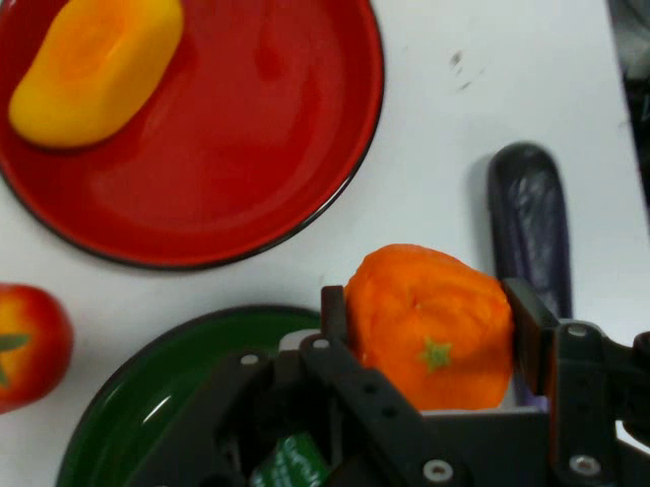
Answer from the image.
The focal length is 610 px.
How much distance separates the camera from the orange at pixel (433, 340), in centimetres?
I'd say 17.2 centimetres.

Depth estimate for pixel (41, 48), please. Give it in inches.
It's roughly 14.5 inches from the lens.

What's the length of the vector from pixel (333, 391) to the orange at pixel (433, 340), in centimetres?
Roughly 5.8 centimetres in a straight line.

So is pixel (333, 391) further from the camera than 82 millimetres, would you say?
yep

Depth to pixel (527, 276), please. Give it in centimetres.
34.9 centimetres or so.

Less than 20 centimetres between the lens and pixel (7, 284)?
nope

